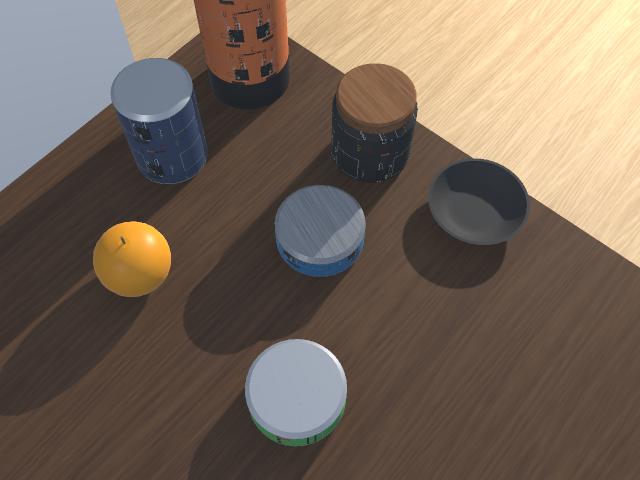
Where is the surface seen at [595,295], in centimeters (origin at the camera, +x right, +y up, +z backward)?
(25.7, -5.2, -67.8)

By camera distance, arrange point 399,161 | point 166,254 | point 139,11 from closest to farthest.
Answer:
point 166,254, point 399,161, point 139,11

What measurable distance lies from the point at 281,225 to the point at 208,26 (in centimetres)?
20.2

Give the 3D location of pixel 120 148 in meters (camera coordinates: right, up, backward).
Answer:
(-0.208, 0.095, -0.756)

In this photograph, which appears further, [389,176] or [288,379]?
[389,176]

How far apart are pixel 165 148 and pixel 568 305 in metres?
0.402

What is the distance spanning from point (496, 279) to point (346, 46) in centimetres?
132.0

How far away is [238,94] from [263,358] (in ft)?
0.967

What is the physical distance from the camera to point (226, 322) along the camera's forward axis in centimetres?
66.5

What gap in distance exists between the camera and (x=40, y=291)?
2.230 feet

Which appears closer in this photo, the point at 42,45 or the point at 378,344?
the point at 378,344

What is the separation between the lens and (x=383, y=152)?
0.684 metres

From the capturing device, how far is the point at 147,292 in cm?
65.3

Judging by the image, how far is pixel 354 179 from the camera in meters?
0.731

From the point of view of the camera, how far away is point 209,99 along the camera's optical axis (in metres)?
0.787

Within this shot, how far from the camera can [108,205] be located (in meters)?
0.724

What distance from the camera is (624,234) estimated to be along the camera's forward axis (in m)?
1.625
